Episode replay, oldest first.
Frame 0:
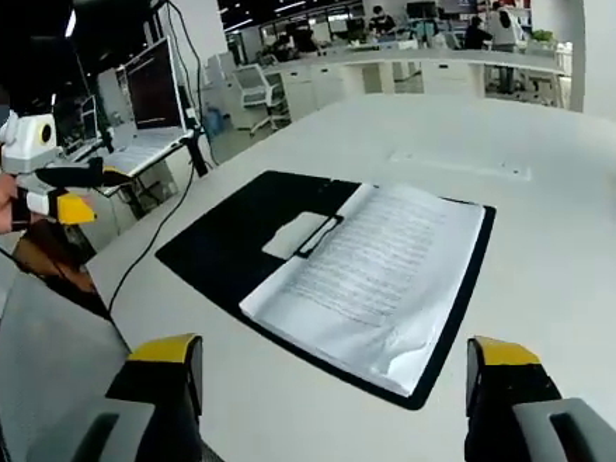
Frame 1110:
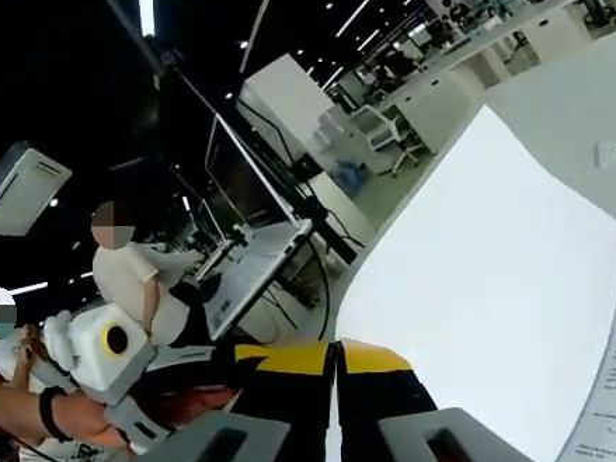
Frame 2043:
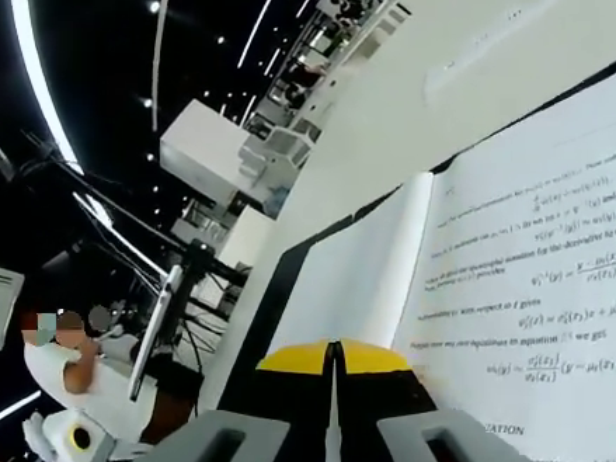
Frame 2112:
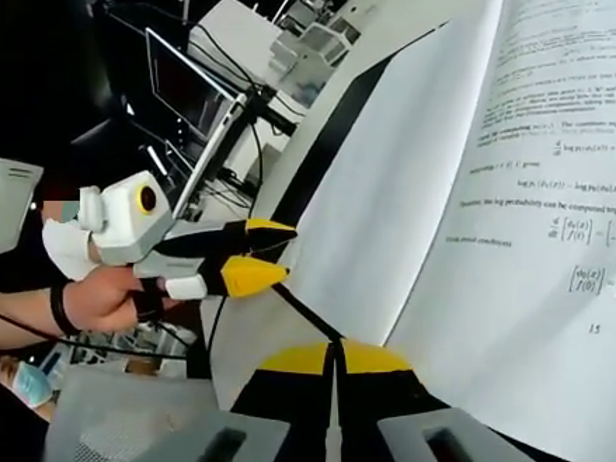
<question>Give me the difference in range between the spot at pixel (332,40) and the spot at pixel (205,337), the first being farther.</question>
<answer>2239 mm.</answer>
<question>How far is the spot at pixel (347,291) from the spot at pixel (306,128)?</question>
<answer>417 mm.</answer>
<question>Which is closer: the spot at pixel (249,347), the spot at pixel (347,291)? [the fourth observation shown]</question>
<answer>The spot at pixel (347,291).</answer>
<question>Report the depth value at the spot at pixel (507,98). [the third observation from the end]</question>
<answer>603 mm.</answer>
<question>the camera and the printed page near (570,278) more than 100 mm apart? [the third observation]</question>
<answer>No.</answer>
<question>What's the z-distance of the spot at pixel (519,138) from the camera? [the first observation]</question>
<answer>547 mm.</answer>
